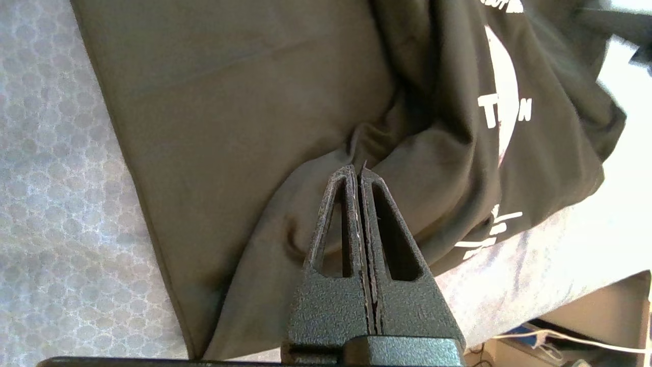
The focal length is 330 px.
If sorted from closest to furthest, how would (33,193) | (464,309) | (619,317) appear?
(33,193)
(464,309)
(619,317)

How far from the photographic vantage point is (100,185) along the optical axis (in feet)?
0.455

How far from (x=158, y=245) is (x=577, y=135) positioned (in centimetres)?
37.0

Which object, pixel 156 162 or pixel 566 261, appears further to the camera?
pixel 566 261

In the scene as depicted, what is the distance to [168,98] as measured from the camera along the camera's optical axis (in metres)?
0.144

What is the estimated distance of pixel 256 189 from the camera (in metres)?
0.167

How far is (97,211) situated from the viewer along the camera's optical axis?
13.9 cm

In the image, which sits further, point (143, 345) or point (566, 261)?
point (566, 261)

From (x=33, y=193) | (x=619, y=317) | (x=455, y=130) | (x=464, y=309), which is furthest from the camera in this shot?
(x=619, y=317)

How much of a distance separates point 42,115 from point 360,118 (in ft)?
0.500

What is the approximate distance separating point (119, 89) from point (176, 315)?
0.344ft

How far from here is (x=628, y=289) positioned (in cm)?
101.7

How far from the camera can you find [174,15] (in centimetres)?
14.2

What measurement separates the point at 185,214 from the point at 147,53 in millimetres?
71

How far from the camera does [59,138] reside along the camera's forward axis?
13.3 centimetres

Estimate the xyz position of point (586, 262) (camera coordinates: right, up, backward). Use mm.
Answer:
(391, -112, -496)

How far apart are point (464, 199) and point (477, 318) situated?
0.223 m

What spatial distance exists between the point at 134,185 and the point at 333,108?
4.26 inches

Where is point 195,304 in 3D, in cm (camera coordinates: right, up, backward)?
(-6.3, -5.5, -15.8)

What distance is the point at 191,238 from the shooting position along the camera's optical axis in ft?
0.507

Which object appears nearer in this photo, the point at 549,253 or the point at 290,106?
the point at 290,106

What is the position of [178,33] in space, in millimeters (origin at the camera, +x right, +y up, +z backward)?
(-64, 67, -143)

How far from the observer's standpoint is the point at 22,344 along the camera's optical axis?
139 millimetres
